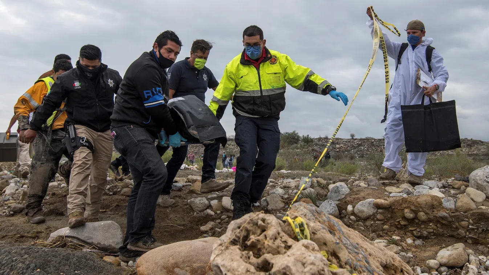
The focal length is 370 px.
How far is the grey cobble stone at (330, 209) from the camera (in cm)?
458.2
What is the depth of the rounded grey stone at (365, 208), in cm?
445.7
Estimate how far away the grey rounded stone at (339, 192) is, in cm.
493.0
